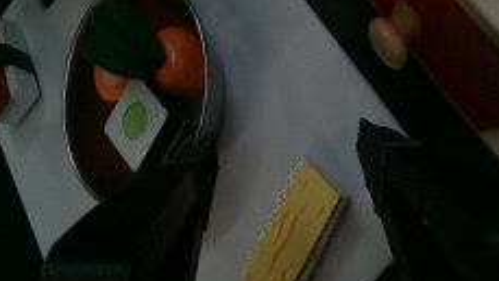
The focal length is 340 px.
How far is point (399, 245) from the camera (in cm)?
11.3
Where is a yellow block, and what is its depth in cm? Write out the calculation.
Pixel: (295, 236)
Edges: (261, 233), (316, 261)
Size in pixels = sqrt((316 - 261)**2 + (261 - 233)**2) = 62 px
True size ~ 3.3 cm
Depth = focal length * true size / size in pixels = 340 * 3.3 / 62 = 18.1 cm
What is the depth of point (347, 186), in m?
0.21
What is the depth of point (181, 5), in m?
0.22
